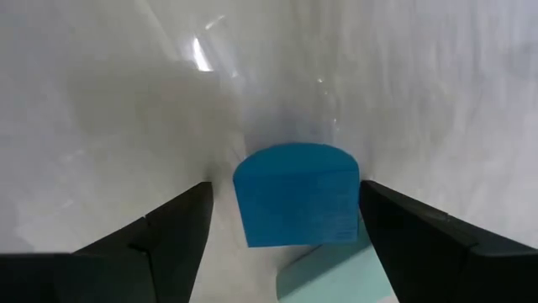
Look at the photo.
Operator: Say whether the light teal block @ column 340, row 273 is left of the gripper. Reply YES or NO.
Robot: NO
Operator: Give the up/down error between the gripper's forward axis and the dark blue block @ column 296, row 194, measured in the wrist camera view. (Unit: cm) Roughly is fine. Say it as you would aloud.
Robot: up: one centimetre
